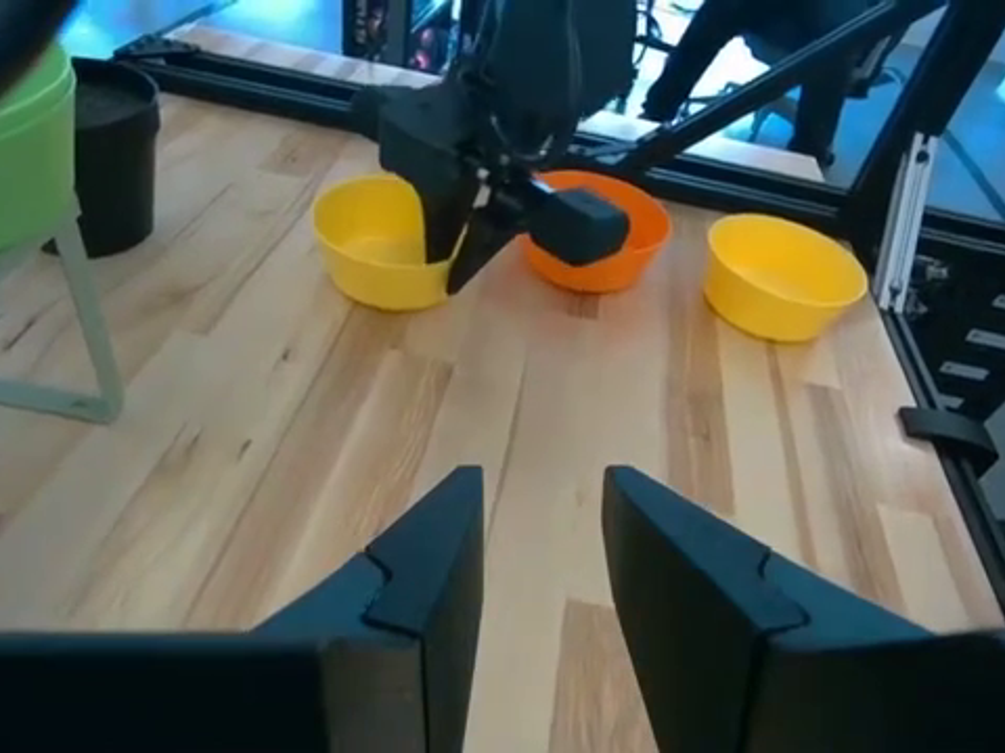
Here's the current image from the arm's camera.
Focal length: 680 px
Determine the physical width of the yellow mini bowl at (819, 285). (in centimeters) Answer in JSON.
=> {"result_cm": 11.1}
